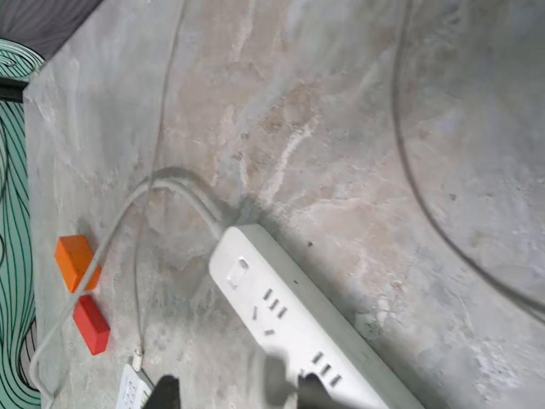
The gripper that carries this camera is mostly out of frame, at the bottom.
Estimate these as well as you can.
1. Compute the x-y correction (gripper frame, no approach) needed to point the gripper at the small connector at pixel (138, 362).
Aligning the claw with the small connector at pixel (138, 362) in the tool frame takes 90 mm left and 201 mm down.
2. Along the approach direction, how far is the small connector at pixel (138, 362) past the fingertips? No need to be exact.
About 173 mm, forward only.
